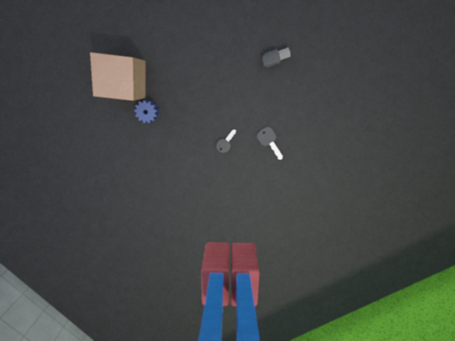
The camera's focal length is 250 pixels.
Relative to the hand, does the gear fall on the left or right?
left
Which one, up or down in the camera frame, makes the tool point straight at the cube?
up
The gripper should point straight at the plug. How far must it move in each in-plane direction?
5.9 cm right and 10.8 cm up
